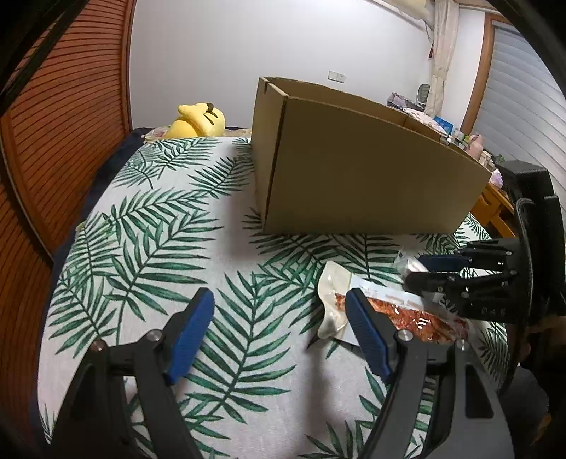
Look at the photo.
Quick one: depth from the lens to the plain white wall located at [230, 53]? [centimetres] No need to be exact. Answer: 132 cm
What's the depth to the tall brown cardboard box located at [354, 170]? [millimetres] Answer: 163 mm
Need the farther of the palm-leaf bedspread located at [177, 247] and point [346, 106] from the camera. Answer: Point [346, 106]
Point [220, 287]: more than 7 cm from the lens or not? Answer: Yep
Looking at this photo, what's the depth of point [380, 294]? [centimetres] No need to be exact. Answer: 16 cm
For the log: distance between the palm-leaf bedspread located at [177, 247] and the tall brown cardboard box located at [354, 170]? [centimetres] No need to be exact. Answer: 16 cm
